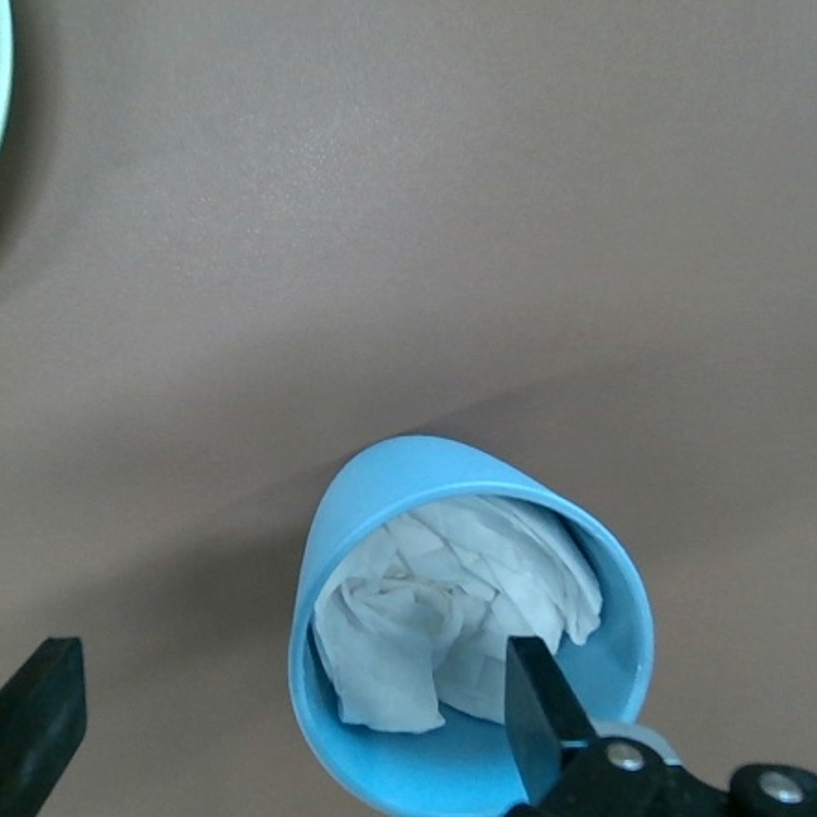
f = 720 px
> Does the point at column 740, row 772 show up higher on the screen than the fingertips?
no
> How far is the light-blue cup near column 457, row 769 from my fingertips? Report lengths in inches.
about 1.9 in
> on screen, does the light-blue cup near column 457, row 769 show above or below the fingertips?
below
